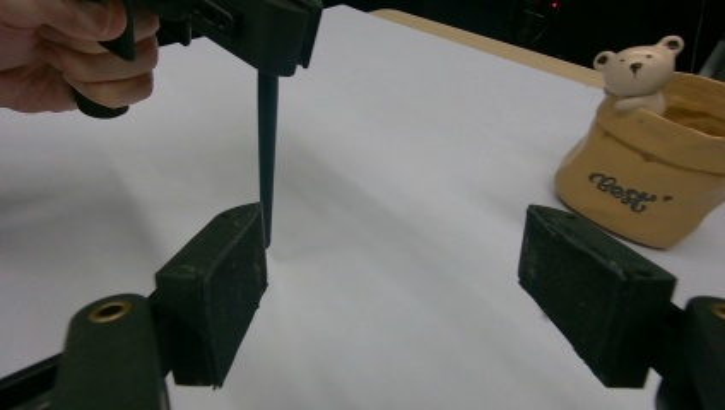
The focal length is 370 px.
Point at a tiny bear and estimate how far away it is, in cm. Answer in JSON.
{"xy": [638, 69], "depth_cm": 17.6}
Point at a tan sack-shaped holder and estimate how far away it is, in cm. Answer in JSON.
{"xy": [640, 175], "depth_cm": 19.5}
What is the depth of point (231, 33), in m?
0.121
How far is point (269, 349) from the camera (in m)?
0.174
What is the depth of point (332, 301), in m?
0.193
